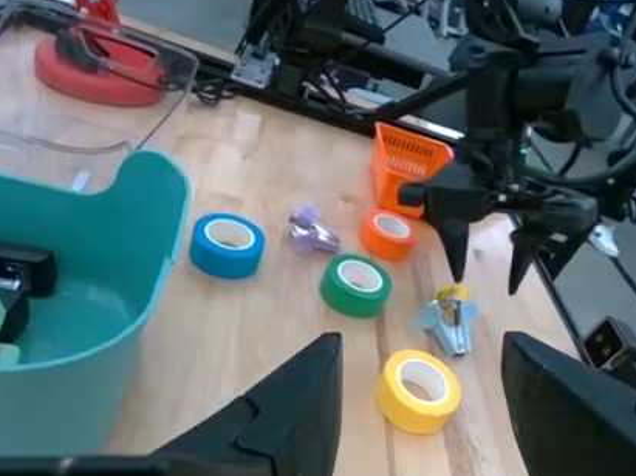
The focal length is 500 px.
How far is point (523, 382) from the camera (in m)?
0.093
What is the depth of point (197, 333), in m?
0.367
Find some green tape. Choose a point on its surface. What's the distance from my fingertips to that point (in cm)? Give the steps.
Where the fingertips would meet: at (420, 348), depth ≈ 11.0 cm
Green tape: at (355, 288), depth ≈ 43.6 cm
Forward = object depth − fingertip depth = 43.6 − 11.0 = 32.6 cm
Right of the fingertips ≈ -2.6 cm
Down from the fingertips ≈ 0.4 cm
Total distance = √(forward² + right² + down²) = √(32.6² + (-2.6)² + 0.4²) = 32.7 cm
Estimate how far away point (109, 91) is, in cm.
57.2
